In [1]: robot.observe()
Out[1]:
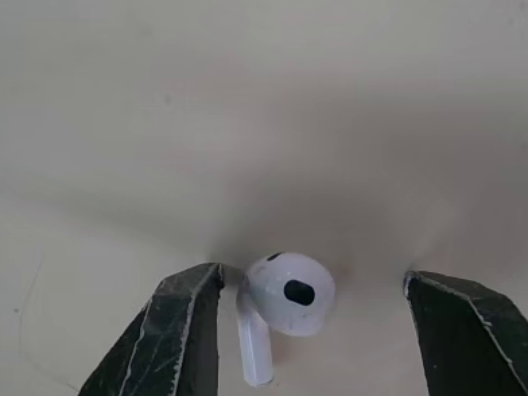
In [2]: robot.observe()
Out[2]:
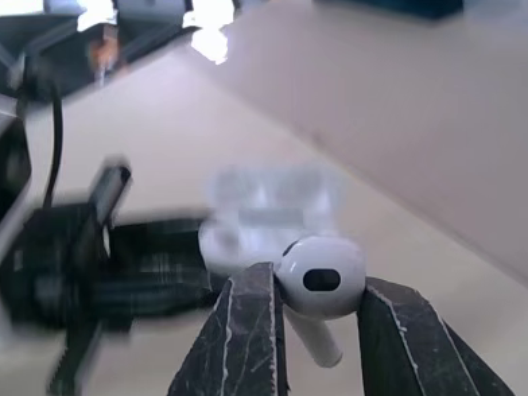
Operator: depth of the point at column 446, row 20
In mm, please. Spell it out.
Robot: five hundred seventy-three millimetres
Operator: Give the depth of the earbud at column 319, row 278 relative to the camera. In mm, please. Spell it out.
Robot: ninety-four millimetres
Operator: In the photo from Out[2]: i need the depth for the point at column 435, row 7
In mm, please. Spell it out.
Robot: five hundred seventy-one millimetres
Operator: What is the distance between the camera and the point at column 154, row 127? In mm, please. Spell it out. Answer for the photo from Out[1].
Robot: one hundred four millimetres
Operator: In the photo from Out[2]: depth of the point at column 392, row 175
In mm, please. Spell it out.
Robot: three hundred ninety-five millimetres
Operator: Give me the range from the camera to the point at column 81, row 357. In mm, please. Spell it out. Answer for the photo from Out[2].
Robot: two hundred thirty-four millimetres
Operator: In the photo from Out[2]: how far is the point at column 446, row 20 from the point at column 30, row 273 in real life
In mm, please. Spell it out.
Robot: five hundred ten millimetres
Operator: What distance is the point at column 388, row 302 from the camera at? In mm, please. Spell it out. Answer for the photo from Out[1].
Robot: one hundred six millimetres
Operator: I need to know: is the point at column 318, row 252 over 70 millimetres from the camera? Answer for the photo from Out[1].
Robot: yes
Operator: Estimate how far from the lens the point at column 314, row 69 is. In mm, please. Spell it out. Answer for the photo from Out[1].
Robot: ninety-eight millimetres
